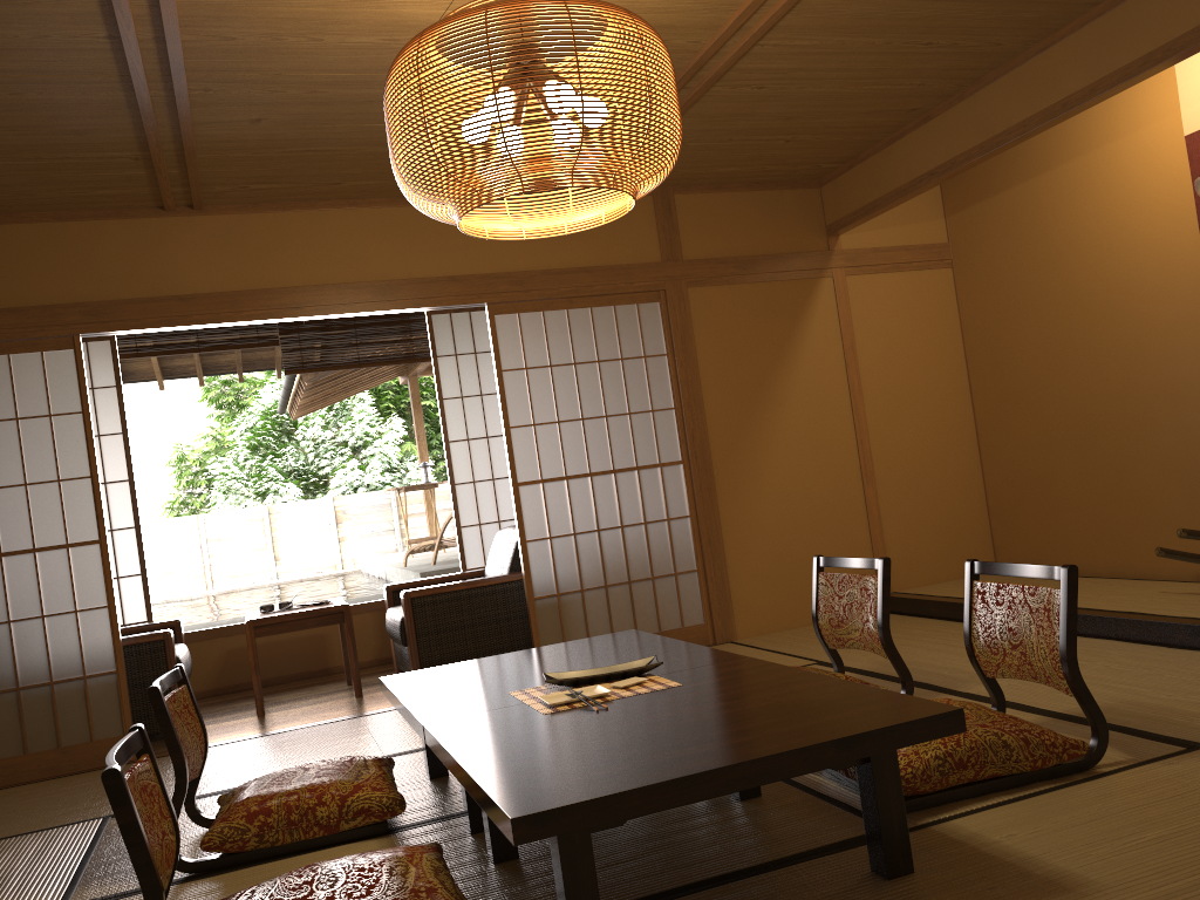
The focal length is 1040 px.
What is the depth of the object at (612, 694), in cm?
297.6
